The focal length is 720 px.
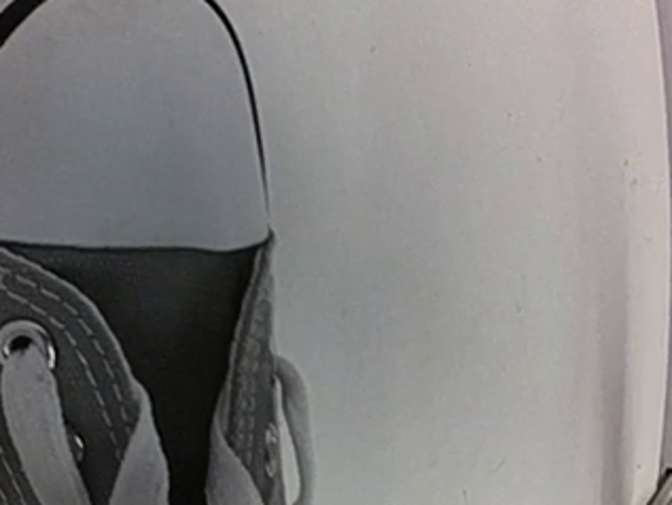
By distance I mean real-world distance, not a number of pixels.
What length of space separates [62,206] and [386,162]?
0.512 feet

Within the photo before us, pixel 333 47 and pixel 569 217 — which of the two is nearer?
pixel 333 47

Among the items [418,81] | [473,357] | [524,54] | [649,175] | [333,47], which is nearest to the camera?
[333,47]

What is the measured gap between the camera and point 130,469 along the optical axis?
102 millimetres

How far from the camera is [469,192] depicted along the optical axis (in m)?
0.293

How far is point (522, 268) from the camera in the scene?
338 millimetres

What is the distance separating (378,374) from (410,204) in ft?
0.200

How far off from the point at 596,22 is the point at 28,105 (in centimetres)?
43.0

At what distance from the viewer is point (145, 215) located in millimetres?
112

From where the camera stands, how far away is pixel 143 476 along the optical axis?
0.103 metres

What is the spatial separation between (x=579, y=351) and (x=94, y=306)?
0.359m

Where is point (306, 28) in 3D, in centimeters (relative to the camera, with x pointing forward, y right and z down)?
(21.2, -0.8, -6.8)

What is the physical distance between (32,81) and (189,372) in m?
0.052

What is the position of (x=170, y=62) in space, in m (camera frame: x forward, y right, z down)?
(0.117, -0.027, -0.032)

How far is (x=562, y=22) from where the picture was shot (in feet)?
1.282

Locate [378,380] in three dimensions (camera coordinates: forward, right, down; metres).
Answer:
(0.242, 0.015, 0.043)

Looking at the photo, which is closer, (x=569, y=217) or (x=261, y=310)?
(x=261, y=310)

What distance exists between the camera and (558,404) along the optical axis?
1.259 ft

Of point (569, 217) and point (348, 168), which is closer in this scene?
point (348, 168)

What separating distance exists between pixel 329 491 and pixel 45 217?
0.152m

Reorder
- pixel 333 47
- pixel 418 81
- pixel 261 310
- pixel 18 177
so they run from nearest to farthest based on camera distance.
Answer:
pixel 18 177
pixel 261 310
pixel 333 47
pixel 418 81

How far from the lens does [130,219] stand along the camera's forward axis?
0.110 m

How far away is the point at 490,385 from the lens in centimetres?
31.4
